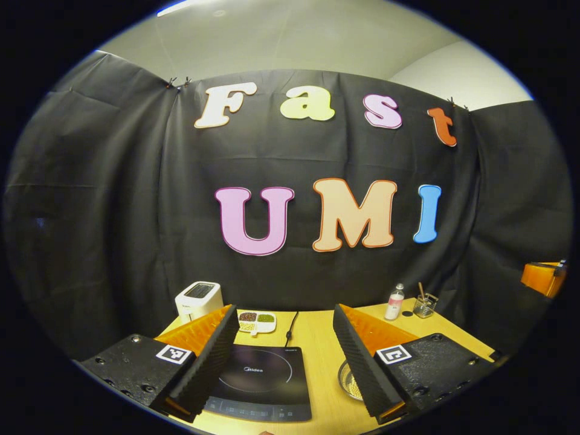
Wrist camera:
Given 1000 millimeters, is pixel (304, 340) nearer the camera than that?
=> yes
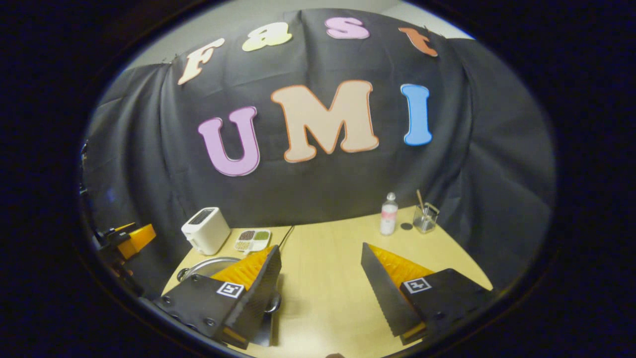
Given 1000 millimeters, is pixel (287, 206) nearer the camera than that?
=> yes
